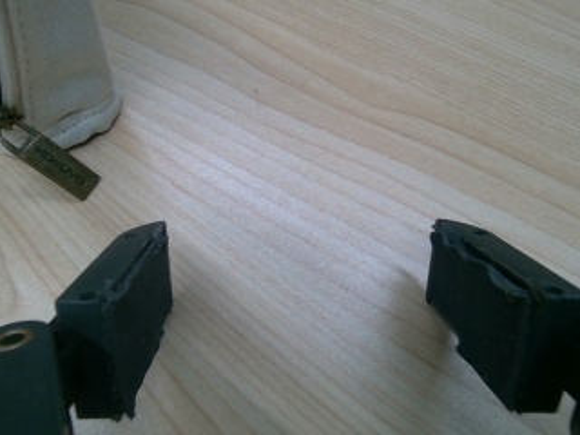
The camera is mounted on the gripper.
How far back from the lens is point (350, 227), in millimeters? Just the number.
119

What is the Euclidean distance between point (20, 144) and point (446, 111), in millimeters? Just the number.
138

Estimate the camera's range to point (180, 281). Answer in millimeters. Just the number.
107

